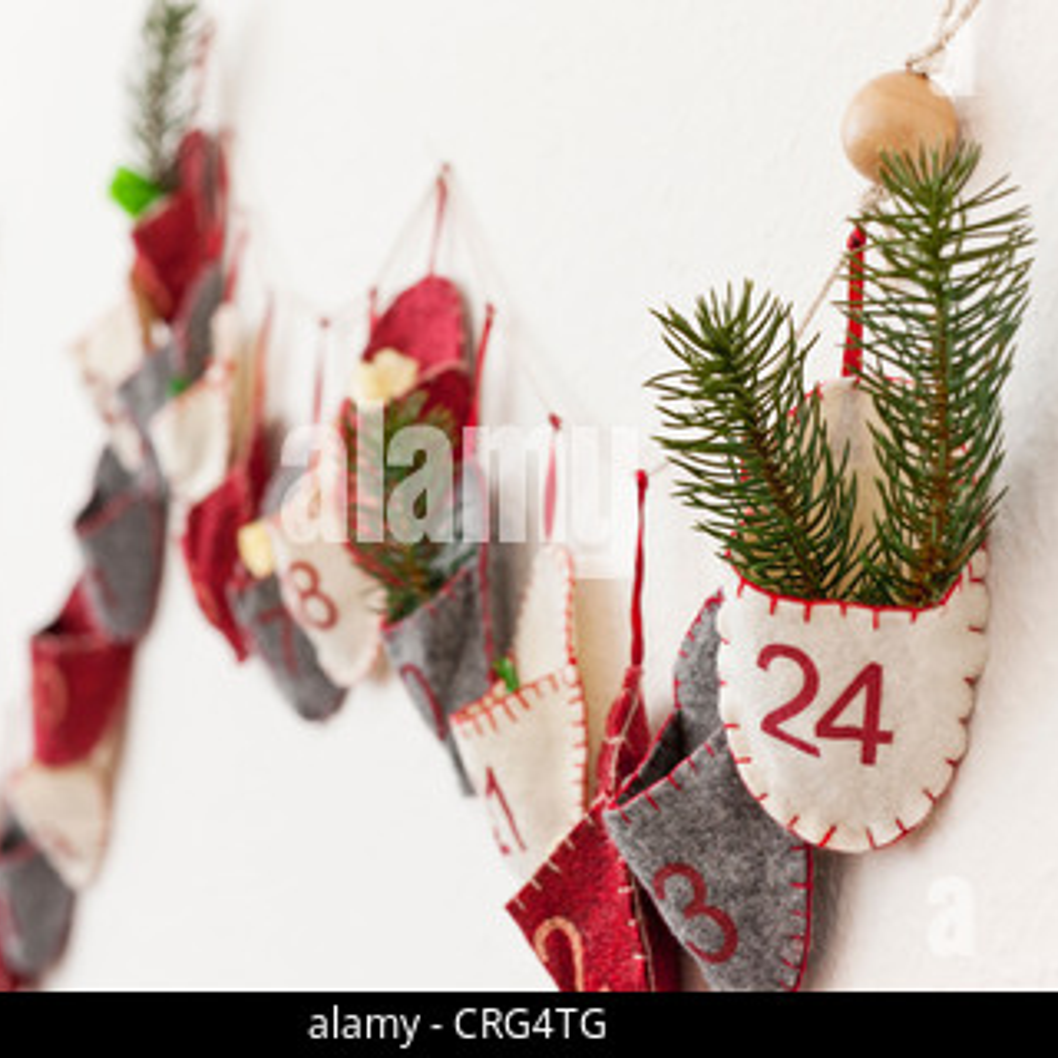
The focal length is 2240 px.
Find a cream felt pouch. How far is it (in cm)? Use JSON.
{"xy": [851, 682], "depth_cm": 48.8}
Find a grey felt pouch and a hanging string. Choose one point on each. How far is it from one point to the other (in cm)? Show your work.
Grey felt pouch: pixel (715, 841), depth ≈ 52.8 cm
Hanging string: pixel (639, 573), depth ≈ 57.7 cm
Difference in the image plane ≈ 6.4 cm
Depth difference = 57.7 - 52.8 = 4.9 cm
Total distance = √(difference in the image plane² + depth difference²) = √(6.4² + 4.9²) = 8.1 cm
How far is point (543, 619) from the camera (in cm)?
62.3
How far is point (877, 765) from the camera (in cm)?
49.4
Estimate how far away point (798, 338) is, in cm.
53.3
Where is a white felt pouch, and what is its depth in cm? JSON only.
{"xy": [533, 729], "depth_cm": 60.9}
